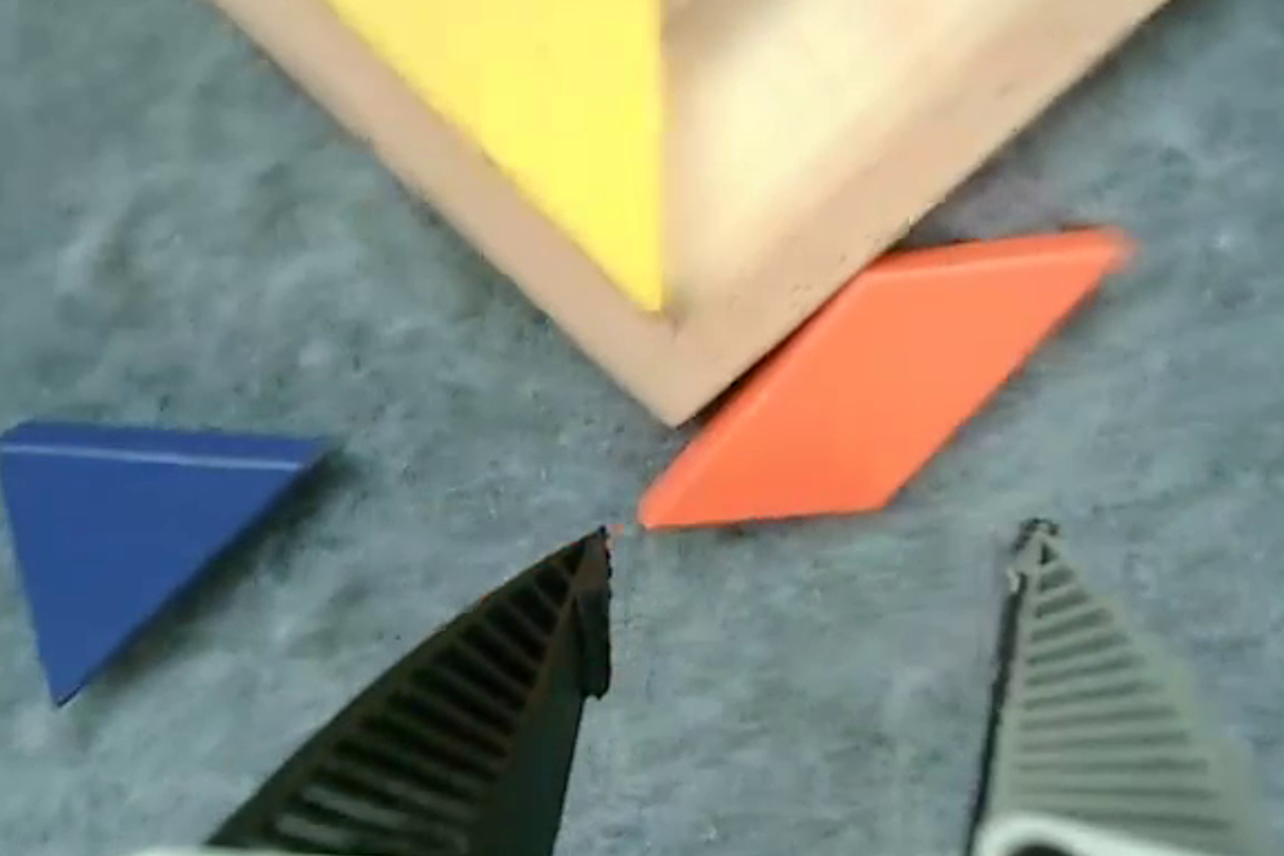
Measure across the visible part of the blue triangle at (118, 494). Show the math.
Physical size ~ 3.1 cm
Edges: (50, 422), (197, 578)
Size in the image = sqrt((197 - 50)**2 + (578 - 422)**2) = 214 px
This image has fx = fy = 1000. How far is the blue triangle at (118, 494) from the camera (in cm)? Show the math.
Distance = focal length * physical size / size in the image = 1000 * 3.1 / 214 = 14.5 cm
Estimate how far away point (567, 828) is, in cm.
17.5
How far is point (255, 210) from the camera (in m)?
0.138
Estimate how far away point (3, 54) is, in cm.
13.1
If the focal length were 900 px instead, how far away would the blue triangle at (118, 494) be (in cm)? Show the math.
Distance = focal length * physical size / size in the image = 900 * 3.1 / 214 = 13.0 cm
